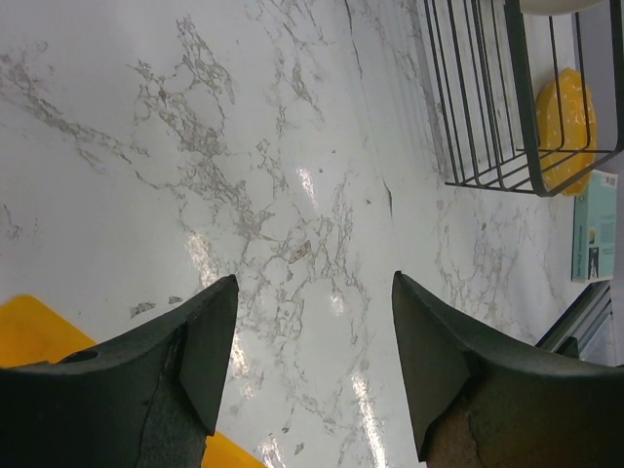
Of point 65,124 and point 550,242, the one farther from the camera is point 550,242.
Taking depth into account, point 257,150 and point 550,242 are 532 mm apart.
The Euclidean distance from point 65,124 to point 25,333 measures 119 mm.
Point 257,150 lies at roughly 290 mm from the camera.
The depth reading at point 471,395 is 71 mm.
